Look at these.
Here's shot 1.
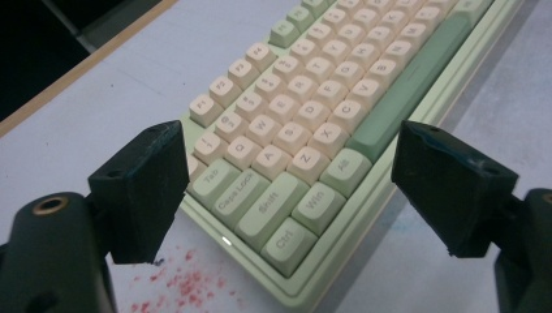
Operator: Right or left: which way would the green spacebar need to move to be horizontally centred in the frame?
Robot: left
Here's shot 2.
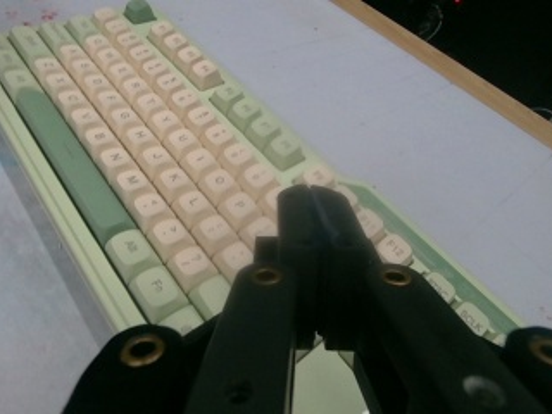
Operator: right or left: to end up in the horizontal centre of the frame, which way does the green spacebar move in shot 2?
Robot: right
